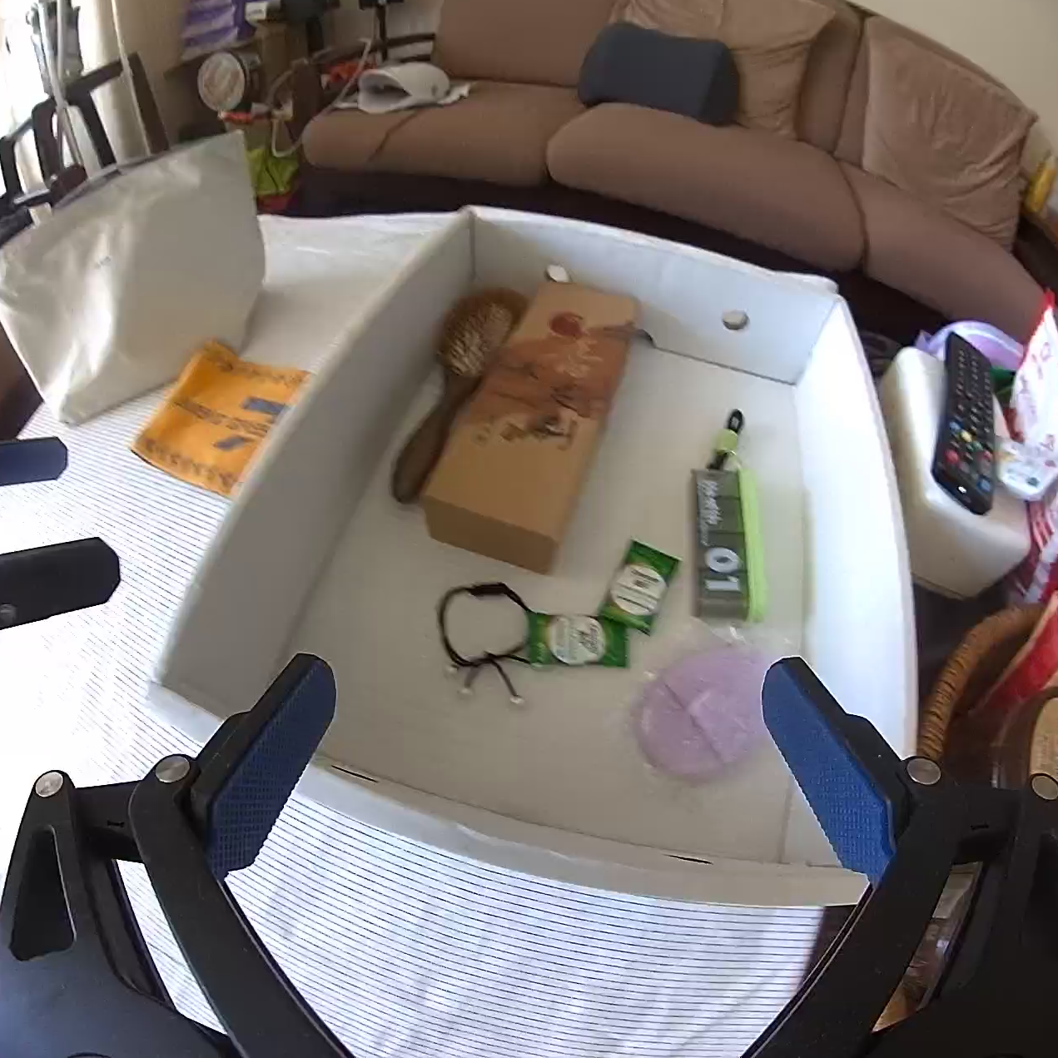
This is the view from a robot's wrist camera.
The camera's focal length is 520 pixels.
If the image were mirrored left to right before planning, on which side, right or left, would the remote control appear?
=> left
Left or right: which direction should I push the remote control to close its gap with the photo's centre line?
=> left
